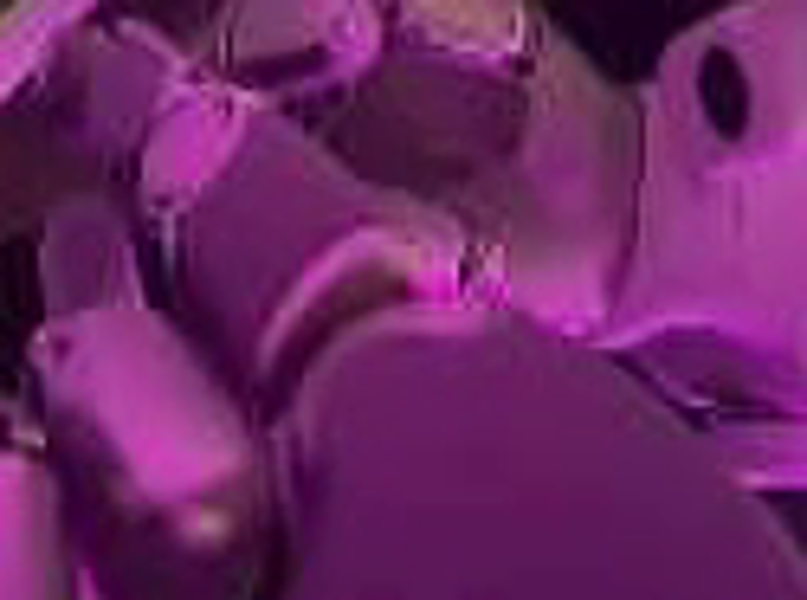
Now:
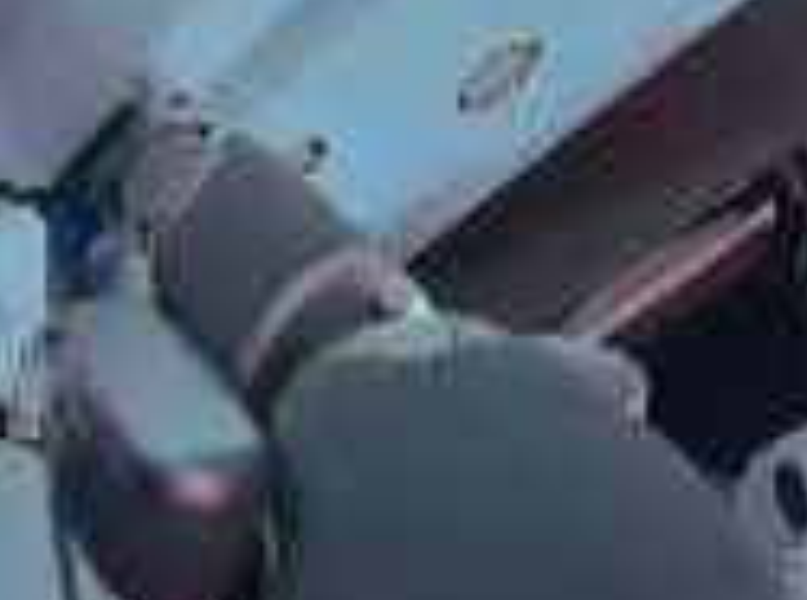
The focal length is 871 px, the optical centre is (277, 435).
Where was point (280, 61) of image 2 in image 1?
out of view
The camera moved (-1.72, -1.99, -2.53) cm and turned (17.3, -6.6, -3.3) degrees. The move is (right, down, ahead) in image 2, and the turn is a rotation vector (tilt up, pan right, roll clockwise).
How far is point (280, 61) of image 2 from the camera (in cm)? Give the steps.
In image 1: out of view, so can't triangulate
Estimated depth ≈ 15.0 cm
